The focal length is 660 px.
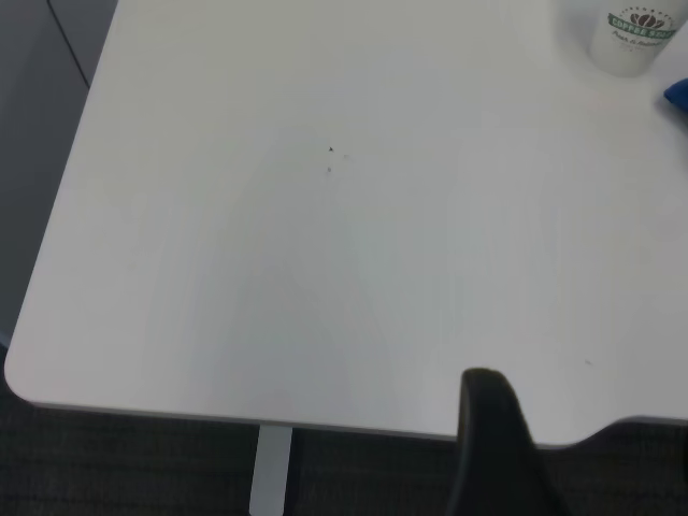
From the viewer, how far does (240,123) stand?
575 millimetres

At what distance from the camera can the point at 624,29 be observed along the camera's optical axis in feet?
1.832

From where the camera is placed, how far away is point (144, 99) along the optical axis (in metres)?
0.584

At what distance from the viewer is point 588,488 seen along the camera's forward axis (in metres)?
1.232

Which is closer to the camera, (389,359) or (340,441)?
(389,359)

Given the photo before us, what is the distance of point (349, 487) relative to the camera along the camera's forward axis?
1229mm

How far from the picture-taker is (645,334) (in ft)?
1.622

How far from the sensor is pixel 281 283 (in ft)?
1.674

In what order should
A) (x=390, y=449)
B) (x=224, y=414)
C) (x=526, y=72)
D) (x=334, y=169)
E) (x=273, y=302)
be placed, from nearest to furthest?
(x=224, y=414)
(x=273, y=302)
(x=334, y=169)
(x=526, y=72)
(x=390, y=449)

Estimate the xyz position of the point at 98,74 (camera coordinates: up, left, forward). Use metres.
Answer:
(0.171, 0.226, 0.595)

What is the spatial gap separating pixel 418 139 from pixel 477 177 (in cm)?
6.2

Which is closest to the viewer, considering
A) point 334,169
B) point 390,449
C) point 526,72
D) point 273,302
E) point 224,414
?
point 224,414

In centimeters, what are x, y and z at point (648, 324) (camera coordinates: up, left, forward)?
(-4.4, -22.3, 49.8)

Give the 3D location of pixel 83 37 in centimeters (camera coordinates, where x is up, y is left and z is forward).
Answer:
(37.2, 43.5, 107.9)

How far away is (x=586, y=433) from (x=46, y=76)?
927mm

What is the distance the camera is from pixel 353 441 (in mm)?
1264

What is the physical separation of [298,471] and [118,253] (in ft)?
2.711

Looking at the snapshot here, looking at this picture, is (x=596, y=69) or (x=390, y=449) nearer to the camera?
(x=596, y=69)

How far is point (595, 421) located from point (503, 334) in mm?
86

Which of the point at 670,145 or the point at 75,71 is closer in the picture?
the point at 670,145

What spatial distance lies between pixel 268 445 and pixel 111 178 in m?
0.806

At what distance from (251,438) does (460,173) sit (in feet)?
2.837

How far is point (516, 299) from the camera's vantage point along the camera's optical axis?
0.506 metres
